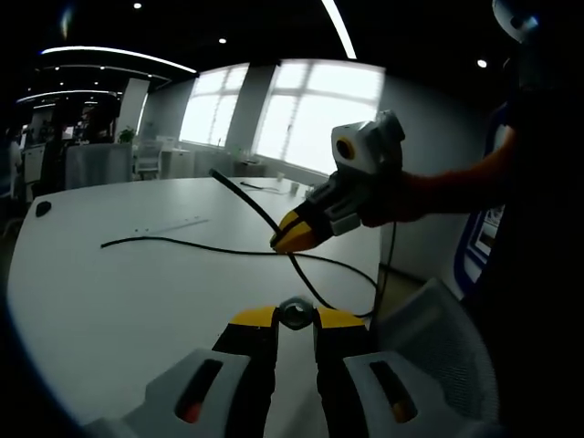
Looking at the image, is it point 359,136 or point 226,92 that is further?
point 226,92

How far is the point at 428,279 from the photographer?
206.1 centimetres

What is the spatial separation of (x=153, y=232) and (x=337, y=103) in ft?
8.912

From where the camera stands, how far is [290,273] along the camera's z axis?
473 millimetres

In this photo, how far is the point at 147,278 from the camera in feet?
0.936

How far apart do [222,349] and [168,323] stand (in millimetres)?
259

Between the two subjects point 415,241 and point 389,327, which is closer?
point 389,327

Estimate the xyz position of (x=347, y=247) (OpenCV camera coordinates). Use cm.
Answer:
(20.3, 10.4, 73.1)

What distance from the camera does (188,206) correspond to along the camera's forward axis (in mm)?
685

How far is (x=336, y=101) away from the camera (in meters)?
2.320

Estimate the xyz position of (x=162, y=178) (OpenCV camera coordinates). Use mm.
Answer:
(-2500, -810, 2973)

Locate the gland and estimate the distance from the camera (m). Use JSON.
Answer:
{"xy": [294, 313], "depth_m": 0.115}

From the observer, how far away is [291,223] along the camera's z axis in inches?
8.84

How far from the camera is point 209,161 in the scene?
2.029 metres

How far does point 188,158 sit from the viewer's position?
3177 mm

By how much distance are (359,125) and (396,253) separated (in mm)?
2486

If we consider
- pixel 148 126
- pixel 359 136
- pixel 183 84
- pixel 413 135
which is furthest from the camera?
pixel 148 126

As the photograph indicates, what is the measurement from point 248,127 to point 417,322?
11.389ft
